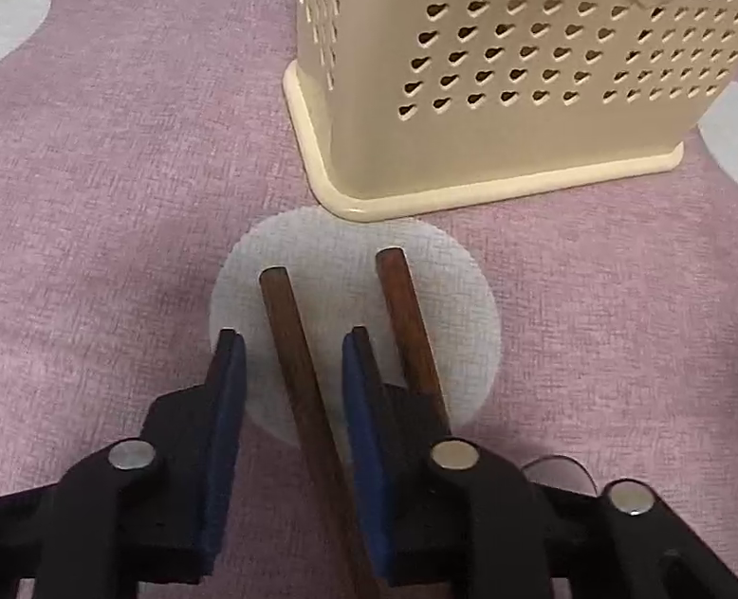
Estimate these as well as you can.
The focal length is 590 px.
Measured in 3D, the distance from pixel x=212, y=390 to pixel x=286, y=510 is 1.5 inches.
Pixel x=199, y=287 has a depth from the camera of 5.4 inches.
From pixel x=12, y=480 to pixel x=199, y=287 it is 2.6 inches.
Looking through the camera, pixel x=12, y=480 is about 4.3 inches away.
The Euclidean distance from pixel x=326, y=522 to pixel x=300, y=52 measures 4.9 inches.
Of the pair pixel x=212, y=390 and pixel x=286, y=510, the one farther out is pixel x=286, y=510.
